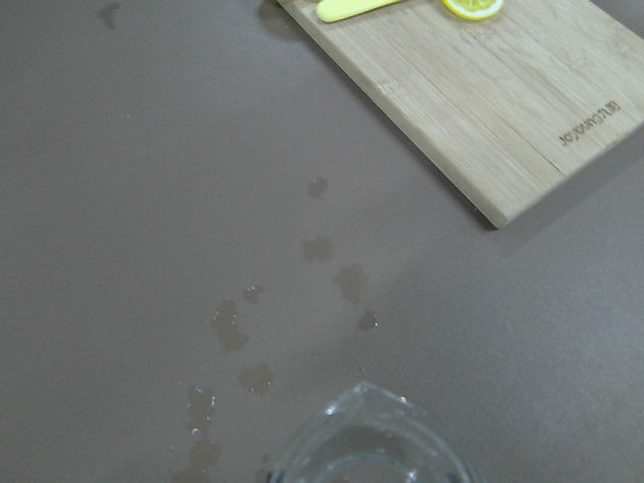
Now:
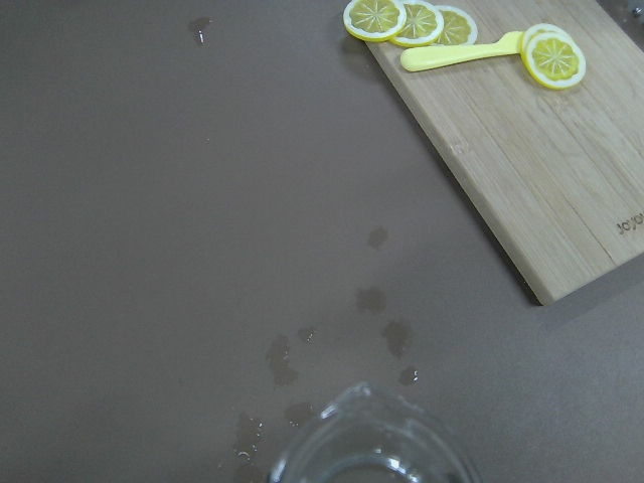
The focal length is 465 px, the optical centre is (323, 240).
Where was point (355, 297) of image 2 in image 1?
[301, 250]
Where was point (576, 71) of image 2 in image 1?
[493, 1]
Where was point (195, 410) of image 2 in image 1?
[139, 392]
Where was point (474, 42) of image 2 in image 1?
out of view
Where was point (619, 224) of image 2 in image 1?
[561, 137]
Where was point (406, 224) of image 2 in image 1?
[345, 171]
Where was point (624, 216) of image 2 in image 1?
[564, 128]
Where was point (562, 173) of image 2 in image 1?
[496, 97]
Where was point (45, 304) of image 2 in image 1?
out of view
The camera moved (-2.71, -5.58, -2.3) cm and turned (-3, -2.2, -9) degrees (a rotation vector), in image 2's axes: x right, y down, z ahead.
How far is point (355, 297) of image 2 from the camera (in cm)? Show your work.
Match in image 1: (301, 250)
Lens distortion: small
Without the rotation = (301, 250) rotated by (3, 2.2, 9) degrees = (319, 224)
Shift in y = 224 − 297 = -73 px
Pixels from centre = 224 − 240 = -16 px
Depth = (focal length × move down − pixels from centre × move ahead) ÷ shift = (465 × (-5.58) − (-16) × (-2.3)) ÷ (-73) = (-2594.7 − 36.8) ÷ (-73) = -2631.5 ÷ (-73) = 36.0 cm
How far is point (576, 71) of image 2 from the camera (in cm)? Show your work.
Match in image 1: (493, 1)
Lens distortion: small
Without the rotation = (493, 1) rotated by (3, 2.2, 9) degrees = (558, -2)
Shift in y = -2 − 71 = -73 px
Pixels from centre = -2 − 240 = -242 px
Depth = (focal length × move down − pixels from centre × move ahead) ÷ shift = (465 × (-5.58) − (-242) × (-2.3)) ÷ (-73) = (-2594.7 − 556.6) ÷ (-73) = -3151.3 ÷ (-73) = 43.2 cm
